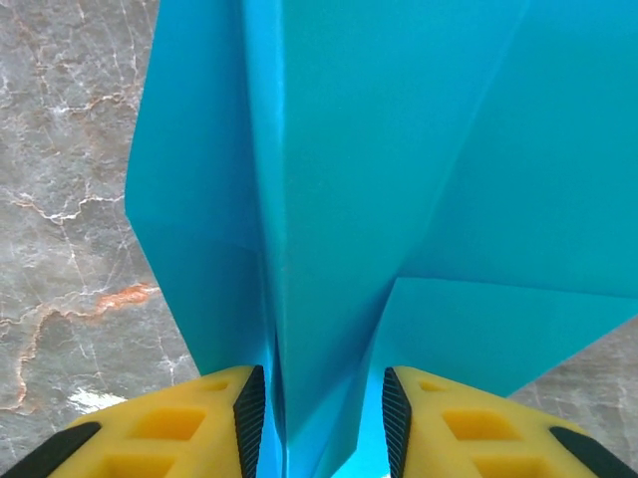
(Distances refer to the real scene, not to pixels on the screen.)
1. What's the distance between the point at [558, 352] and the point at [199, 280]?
0.088 meters
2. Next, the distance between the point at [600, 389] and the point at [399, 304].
0.058 meters
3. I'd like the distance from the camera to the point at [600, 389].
0.100 meters
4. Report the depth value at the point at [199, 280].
0.084 meters
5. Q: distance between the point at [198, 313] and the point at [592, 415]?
0.105 meters
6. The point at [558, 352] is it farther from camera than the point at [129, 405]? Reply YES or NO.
YES
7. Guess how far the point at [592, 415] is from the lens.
0.103 meters
